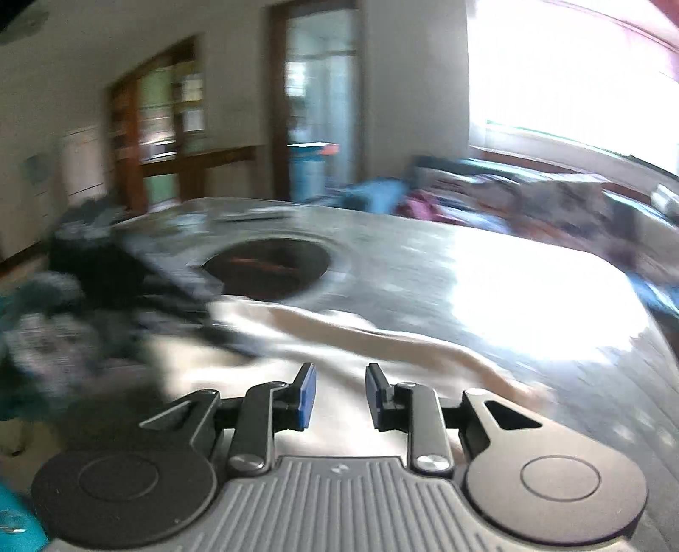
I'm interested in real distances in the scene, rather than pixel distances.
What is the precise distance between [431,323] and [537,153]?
2446 mm

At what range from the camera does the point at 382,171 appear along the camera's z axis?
6.632ft

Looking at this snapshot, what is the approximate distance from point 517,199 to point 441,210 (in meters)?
0.483

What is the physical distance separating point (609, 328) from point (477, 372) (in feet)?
0.826

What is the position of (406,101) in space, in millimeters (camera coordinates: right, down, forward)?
(425, -1266, 1742)

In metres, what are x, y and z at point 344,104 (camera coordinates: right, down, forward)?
(0.035, -2.497, 3.574)

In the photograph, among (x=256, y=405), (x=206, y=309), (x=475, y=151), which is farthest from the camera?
(x=475, y=151)

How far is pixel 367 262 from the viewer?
46.3 cm

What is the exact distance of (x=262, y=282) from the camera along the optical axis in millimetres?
415

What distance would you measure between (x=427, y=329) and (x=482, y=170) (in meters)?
1.742

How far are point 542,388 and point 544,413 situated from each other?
3.2 centimetres

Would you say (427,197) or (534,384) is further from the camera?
(427,197)

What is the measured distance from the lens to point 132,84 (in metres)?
2.447

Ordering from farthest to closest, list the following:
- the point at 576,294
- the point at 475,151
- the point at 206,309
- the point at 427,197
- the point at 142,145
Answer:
the point at 142,145, the point at 475,151, the point at 427,197, the point at 576,294, the point at 206,309

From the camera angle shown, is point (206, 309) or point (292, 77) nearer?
point (206, 309)

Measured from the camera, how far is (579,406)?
8.01 inches

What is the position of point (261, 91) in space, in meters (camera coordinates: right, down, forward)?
(-0.636, -1.609, 2.048)

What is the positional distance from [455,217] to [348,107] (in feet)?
9.746

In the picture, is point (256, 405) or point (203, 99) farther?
point (203, 99)

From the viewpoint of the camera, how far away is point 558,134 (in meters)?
1.862

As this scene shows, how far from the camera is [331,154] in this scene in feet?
11.501

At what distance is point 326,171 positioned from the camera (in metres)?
3.535

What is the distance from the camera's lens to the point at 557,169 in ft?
5.627
